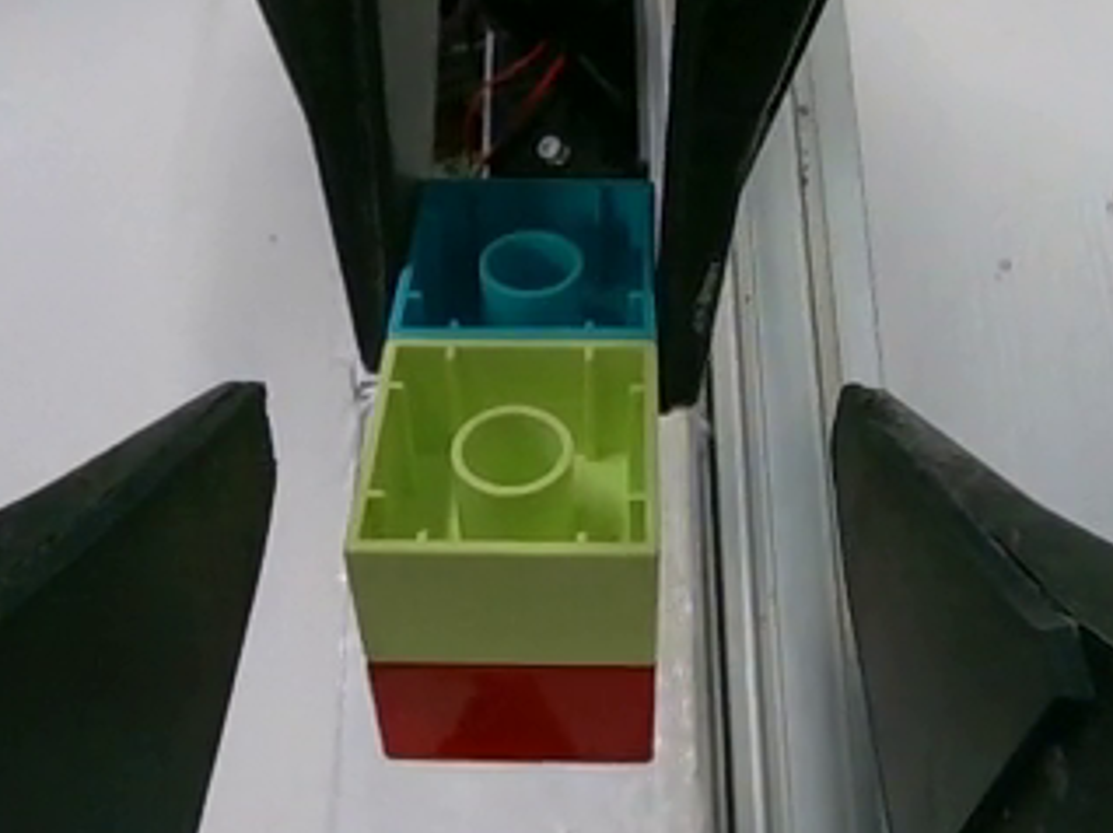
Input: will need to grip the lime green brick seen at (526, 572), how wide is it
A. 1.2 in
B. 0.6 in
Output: A. 1.2 in
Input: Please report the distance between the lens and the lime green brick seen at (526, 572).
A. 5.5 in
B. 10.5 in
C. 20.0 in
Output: A. 5.5 in
